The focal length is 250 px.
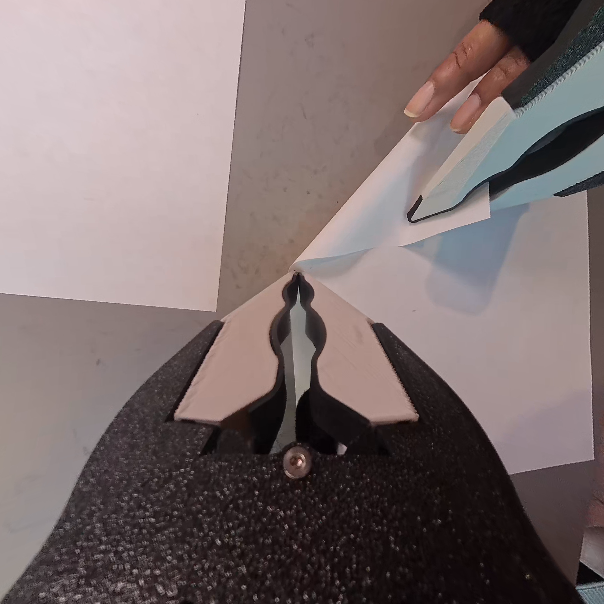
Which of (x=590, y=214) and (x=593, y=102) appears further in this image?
(x=590, y=214)

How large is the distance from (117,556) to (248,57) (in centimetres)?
21.1

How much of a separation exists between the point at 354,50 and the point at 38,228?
207 mm

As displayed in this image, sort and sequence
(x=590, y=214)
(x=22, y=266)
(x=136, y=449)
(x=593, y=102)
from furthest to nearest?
(x=590, y=214) → (x=22, y=266) → (x=593, y=102) → (x=136, y=449)

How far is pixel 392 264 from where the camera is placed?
0.536 feet

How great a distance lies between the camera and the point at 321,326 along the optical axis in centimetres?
9.8

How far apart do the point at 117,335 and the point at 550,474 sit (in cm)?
30.4

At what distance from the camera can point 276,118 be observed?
0.15 meters

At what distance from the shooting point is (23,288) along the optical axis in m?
0.13

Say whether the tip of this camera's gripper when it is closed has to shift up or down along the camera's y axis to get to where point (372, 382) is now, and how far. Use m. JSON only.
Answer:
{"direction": "down", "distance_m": 0.038}

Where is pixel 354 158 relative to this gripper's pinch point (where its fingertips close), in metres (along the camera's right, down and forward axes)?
(0.032, -0.075, 0.005)

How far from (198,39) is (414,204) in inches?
6.10

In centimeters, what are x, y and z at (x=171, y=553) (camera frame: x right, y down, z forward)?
(-2.1, 4.0, 4.1)

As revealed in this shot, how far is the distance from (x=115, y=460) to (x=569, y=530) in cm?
30.2

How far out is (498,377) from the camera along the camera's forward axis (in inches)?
6.93

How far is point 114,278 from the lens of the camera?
140 mm

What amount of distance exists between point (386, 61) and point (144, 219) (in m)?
0.18

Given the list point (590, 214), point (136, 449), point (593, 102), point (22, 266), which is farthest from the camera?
point (590, 214)

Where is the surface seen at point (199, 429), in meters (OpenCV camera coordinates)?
(-0.025, 0.031, 0.062)

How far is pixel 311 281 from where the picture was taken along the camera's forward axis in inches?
4.86

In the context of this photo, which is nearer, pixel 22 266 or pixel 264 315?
pixel 264 315

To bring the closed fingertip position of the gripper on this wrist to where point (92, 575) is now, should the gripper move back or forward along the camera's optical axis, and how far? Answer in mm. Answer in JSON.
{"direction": "back", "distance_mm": 114}

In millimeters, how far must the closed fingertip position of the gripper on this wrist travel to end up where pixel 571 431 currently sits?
227

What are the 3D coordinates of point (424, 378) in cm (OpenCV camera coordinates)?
(3.6, 2.3, 7.5)

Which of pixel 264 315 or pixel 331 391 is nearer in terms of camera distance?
pixel 331 391

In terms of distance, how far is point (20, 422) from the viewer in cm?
13.4

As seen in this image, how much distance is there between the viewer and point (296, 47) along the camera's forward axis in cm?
15.1
